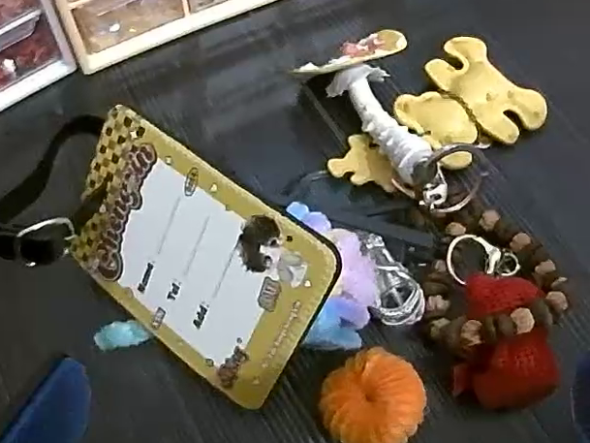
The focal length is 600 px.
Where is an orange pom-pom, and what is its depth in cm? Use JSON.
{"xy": [371, 410], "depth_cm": 18.7}
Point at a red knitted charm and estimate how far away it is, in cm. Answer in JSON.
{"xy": [507, 354], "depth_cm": 19.0}
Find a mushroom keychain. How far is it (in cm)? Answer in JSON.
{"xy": [366, 105], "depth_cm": 26.2}
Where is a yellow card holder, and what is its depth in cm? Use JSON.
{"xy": [202, 271], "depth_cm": 19.2}
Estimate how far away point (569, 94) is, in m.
0.287
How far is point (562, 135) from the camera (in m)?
0.273
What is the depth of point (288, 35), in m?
0.301
